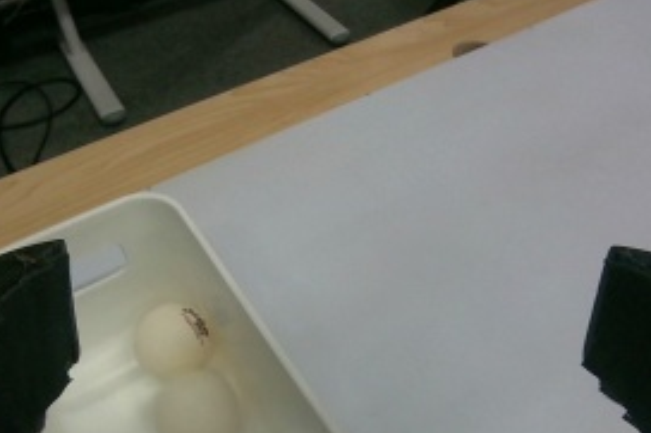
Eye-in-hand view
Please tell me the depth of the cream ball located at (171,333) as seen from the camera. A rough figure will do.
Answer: 25 centimeters.
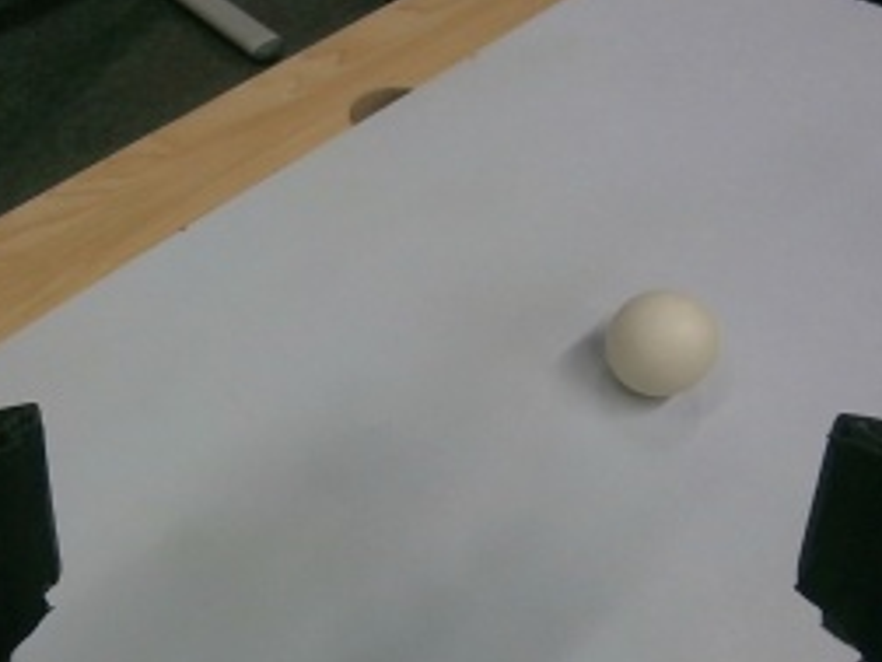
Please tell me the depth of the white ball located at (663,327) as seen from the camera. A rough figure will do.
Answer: 27 centimeters.
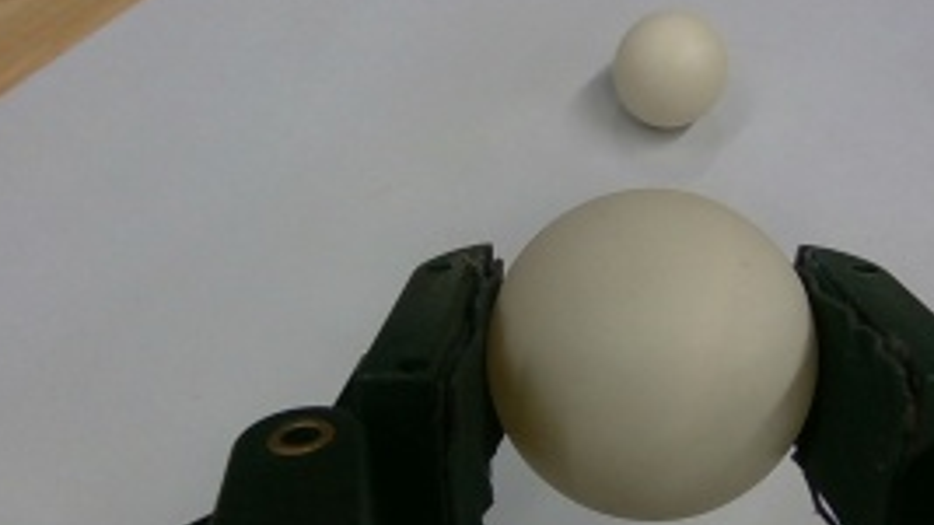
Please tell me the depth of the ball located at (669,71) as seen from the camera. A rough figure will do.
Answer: 25 centimeters.
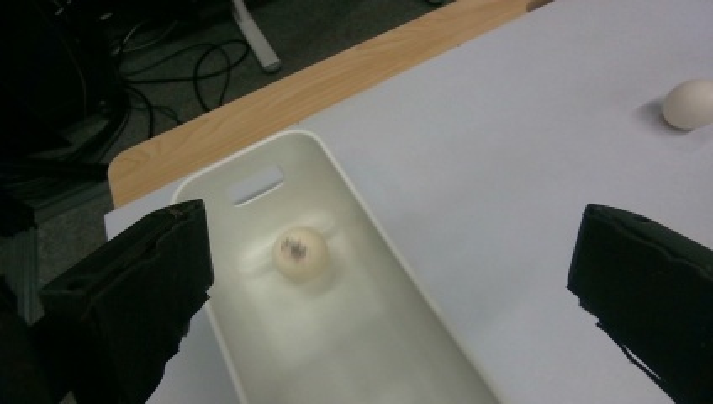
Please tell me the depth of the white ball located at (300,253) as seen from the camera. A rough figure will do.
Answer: 25 centimeters.
